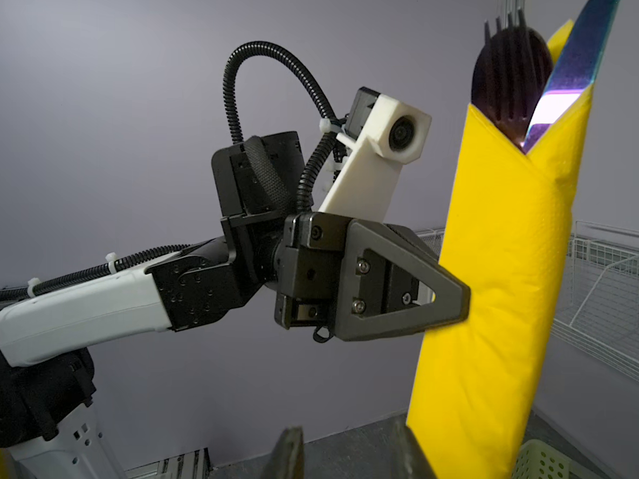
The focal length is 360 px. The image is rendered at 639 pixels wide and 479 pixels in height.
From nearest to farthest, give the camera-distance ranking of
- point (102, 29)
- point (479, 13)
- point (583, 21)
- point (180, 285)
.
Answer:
point (583, 21) → point (180, 285) → point (102, 29) → point (479, 13)

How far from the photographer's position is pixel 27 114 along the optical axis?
60.5 centimetres

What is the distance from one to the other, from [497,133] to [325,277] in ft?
0.384

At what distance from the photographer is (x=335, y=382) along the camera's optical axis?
82.4 cm

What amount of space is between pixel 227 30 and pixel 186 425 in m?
0.717

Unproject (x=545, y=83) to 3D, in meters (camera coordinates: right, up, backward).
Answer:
(0.093, 0.060, -0.142)

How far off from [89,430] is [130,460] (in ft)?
1.423

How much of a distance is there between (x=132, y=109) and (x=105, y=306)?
42.1 centimetres

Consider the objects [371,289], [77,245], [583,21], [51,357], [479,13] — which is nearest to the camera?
[583,21]

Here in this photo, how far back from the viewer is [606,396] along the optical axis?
2.130ft

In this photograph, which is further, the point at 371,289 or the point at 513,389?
the point at 371,289

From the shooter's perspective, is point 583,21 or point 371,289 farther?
point 371,289

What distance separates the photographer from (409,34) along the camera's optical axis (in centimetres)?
71.3

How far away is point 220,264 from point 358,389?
25.42 inches

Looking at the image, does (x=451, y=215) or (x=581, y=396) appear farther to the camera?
(x=581, y=396)

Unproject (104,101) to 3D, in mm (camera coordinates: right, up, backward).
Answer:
(-351, 214, -623)

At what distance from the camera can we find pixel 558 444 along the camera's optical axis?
27.51 inches

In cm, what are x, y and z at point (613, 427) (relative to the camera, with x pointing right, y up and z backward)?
(55.4, -33.2, -64.3)

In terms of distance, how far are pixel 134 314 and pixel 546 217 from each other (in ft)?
1.035

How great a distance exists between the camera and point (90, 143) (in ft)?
2.069

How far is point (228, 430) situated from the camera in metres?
0.787

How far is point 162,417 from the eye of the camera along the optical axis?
751mm

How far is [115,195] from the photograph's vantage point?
653 mm
